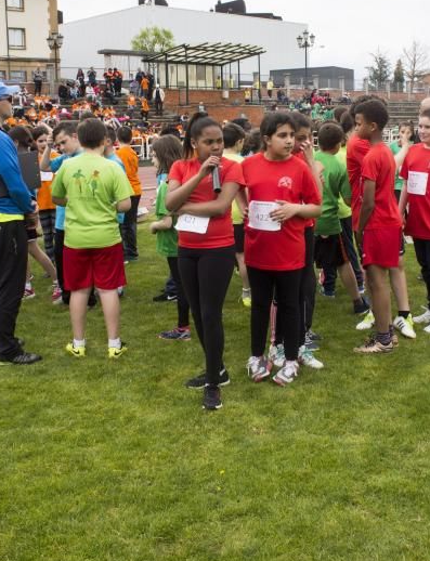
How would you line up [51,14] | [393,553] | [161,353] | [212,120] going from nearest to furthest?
[393,553]
[212,120]
[161,353]
[51,14]

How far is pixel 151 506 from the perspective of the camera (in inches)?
137

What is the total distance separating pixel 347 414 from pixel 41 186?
4483 millimetres

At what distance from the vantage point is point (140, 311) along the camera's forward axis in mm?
7268

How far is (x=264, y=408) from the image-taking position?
184 inches

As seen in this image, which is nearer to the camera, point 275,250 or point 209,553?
point 209,553

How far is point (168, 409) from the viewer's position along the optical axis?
4.69 metres

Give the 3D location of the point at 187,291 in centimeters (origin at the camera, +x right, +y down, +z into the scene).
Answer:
(-19, 8, 473)

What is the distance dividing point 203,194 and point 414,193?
2404 mm

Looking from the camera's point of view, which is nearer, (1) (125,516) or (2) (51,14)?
(1) (125,516)

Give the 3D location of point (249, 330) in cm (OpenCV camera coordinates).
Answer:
(33, 49, 650)

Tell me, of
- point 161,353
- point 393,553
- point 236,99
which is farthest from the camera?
point 236,99

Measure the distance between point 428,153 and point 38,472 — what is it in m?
4.21

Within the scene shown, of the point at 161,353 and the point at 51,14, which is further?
the point at 51,14

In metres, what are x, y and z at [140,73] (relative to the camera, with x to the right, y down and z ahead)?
(-3.95, -10.97, 35.94)

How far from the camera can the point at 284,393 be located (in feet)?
16.1

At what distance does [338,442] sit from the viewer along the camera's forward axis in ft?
13.5

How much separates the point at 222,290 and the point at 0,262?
2.07 metres

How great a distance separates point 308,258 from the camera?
5357 mm

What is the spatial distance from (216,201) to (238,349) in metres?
1.89

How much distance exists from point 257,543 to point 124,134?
22.5 ft

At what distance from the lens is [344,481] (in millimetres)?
3647

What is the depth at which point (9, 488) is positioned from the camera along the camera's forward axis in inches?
144
